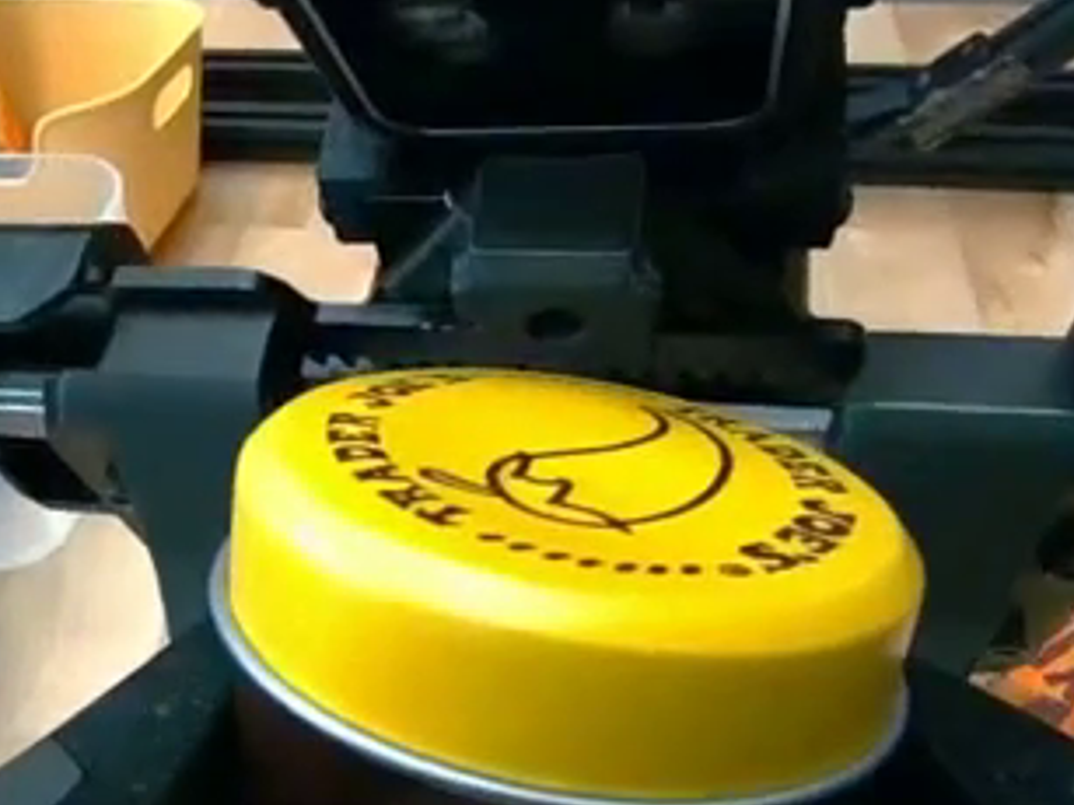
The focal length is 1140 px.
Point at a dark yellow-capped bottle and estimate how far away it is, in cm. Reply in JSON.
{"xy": [568, 593], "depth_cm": 6.5}
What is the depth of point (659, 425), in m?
0.09
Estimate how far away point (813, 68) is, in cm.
11.3
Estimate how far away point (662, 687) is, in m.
0.06
